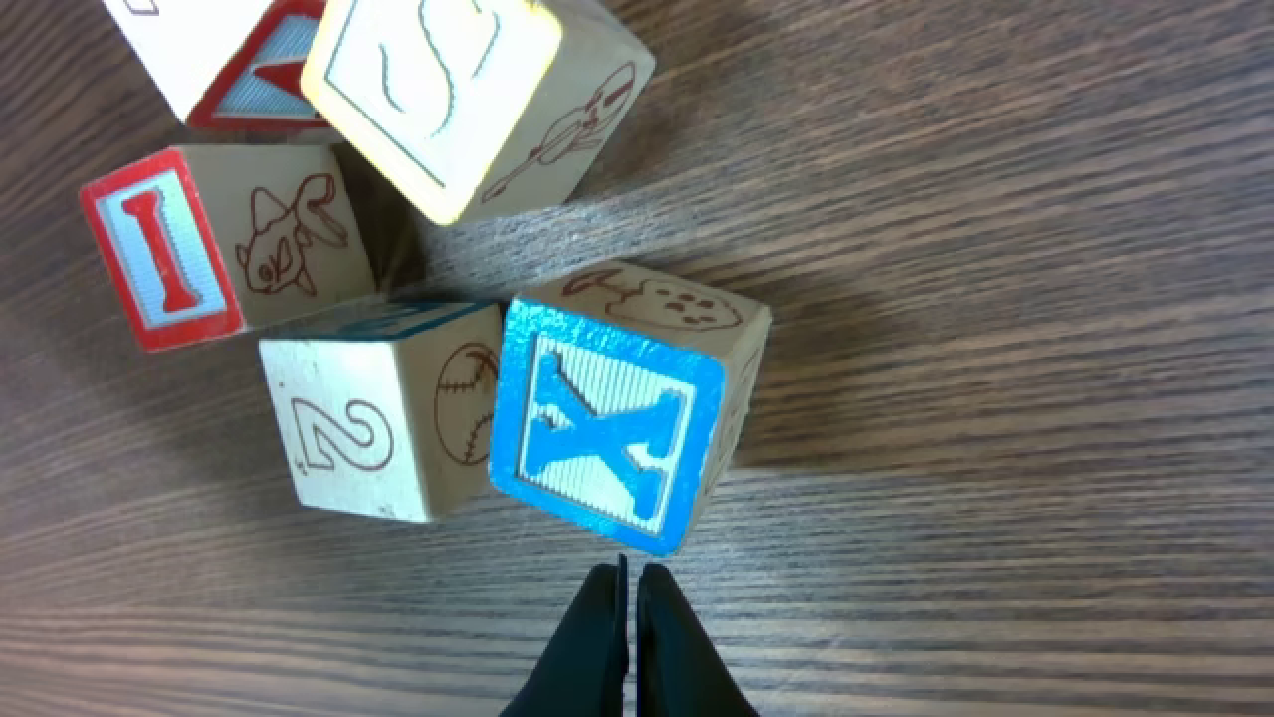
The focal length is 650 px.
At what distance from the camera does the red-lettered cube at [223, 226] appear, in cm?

I'd estimate 10.1 centimeters.

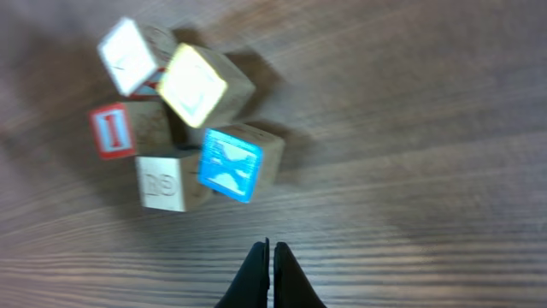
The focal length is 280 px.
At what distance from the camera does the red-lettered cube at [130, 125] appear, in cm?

I'd estimate 15.3 centimeters.

